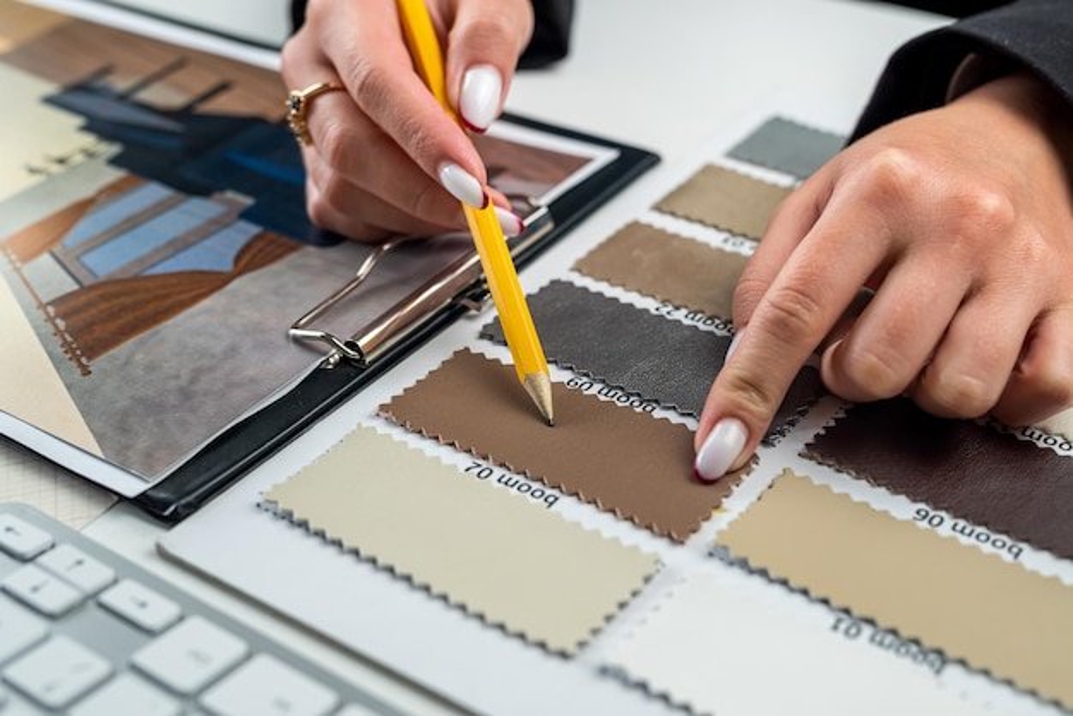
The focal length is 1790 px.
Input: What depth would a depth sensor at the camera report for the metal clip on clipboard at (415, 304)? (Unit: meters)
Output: 0.436
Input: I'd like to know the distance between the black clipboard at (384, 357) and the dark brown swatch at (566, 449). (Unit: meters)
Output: 0.057
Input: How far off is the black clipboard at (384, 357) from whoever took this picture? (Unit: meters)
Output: 0.427
